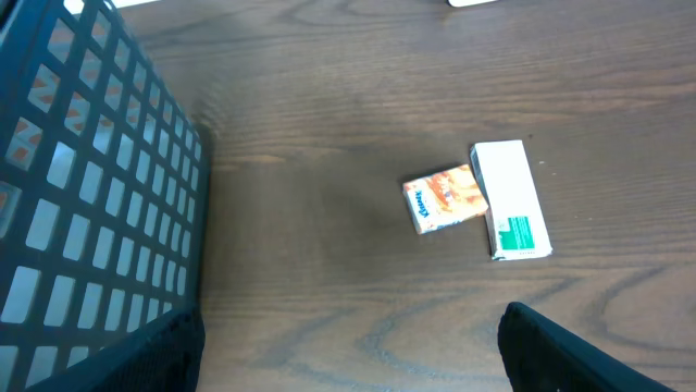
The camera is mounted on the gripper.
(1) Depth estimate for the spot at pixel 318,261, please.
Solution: 384 millimeters
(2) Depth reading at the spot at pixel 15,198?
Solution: 170 millimeters
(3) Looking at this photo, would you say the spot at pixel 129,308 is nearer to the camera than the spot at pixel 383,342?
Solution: Yes
